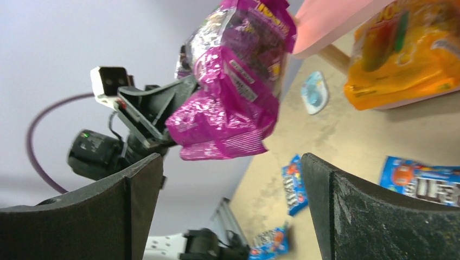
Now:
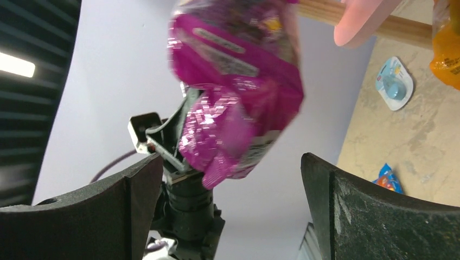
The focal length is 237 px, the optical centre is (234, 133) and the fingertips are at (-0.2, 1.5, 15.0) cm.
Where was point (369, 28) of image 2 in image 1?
[314, 48]
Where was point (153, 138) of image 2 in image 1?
[126, 99]
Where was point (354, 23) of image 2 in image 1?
[307, 41]
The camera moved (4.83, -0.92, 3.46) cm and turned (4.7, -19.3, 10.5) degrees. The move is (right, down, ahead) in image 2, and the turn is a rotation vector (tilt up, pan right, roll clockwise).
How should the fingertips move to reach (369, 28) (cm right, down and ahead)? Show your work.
In image 1: (314, 48)
Lens distortion: small
Without the rotation = (314, 48) rotated by (-4.7, 19.3, -10.5) degrees = (394, 33)
Parallax in x = 394 - 369 = 25 px
Pixels from centre = 394 - 234 = 160 px
Depth = (focal length · move right - pixels from centre · move ahead) / parallax = (237 · 4.83 - 160 · 3.46) / 25 = (1144.71 - 553.6) / 25 = 591.11 / 25 = 23.6 cm
Right of the camera ≈ 13.6 cm
Down from the camera ≈ -10.7 cm
Offset = (right, down, depth) - fingertips = (13.6, -10.7, 23.6) - (-0.2, 1.5, 15.0) = (13.8, -12.2, 8.6) cm
Is that point where the fingertips would close? no
